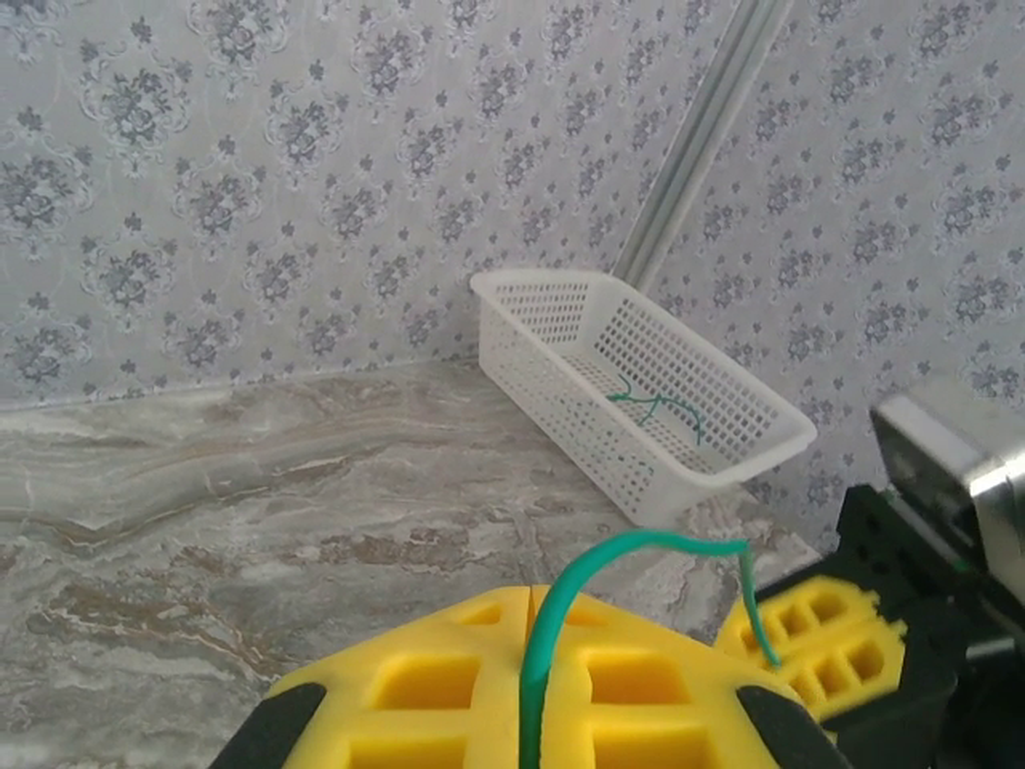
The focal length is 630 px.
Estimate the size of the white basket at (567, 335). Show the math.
Actual span ≈ 33.5 cm
Edge pixels: (473, 280), (737, 483)
Span in the image = √((737 - 473)² + (483 - 280)²) = 333 px
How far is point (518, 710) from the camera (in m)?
0.061
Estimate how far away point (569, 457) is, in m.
0.656
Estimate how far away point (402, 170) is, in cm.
56.6
